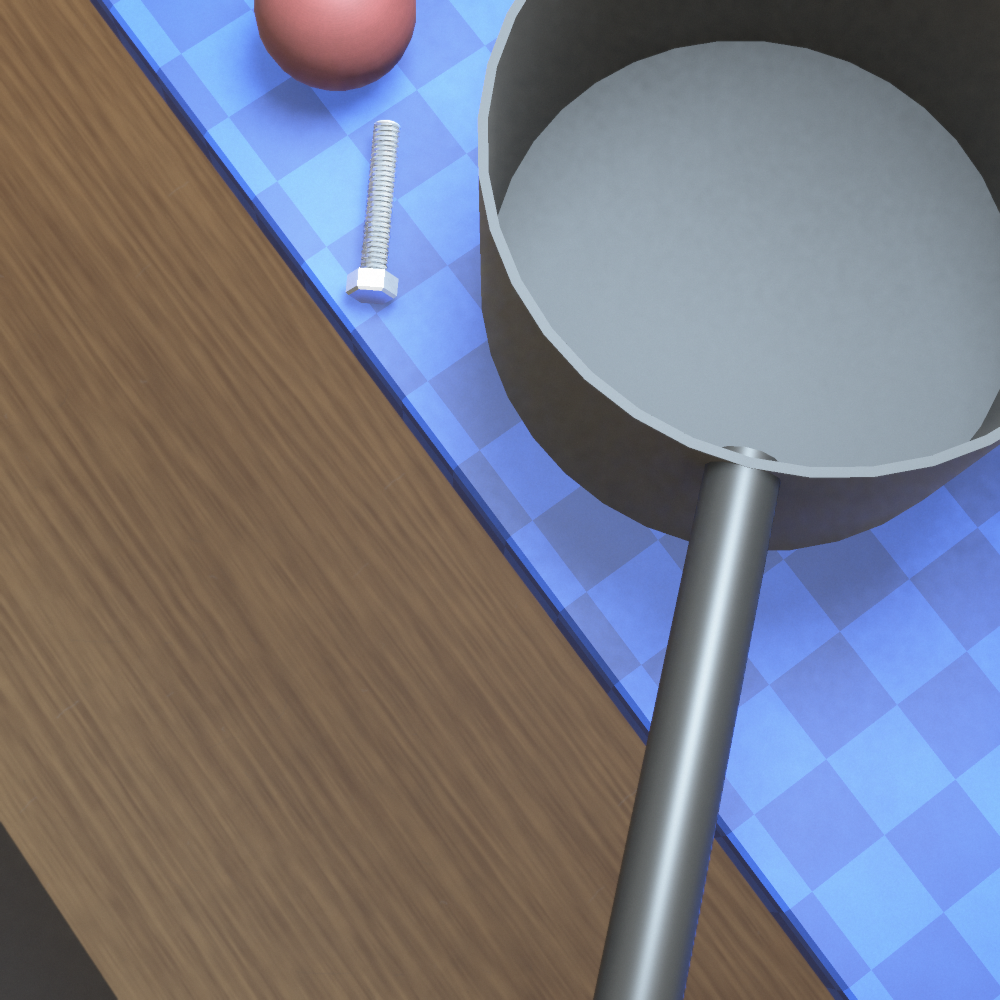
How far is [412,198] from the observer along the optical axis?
605mm

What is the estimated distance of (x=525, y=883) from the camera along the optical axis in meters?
1.290

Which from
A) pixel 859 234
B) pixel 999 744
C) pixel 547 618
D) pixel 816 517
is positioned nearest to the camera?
pixel 816 517

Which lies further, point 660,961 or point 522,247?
point 522,247

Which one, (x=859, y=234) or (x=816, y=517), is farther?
(x=859, y=234)

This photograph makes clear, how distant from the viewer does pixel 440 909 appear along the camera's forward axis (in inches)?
50.54

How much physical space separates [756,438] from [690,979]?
2.610 ft

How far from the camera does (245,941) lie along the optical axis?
4.180ft

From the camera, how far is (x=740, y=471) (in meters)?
0.465

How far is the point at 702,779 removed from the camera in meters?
0.430

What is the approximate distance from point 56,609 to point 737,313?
0.867 m

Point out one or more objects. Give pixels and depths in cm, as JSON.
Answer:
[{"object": "bolt", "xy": [378, 220], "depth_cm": 59.0}]

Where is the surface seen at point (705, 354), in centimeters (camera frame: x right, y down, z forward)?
(7.2, -5.1, 59.0)

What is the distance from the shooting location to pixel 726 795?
559 millimetres

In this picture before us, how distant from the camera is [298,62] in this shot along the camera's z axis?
0.577 m

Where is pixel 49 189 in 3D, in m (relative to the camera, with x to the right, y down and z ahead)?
(-0.378, -0.260, 1.410)

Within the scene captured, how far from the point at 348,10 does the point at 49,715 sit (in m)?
0.869

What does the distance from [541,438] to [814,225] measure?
0.421 feet
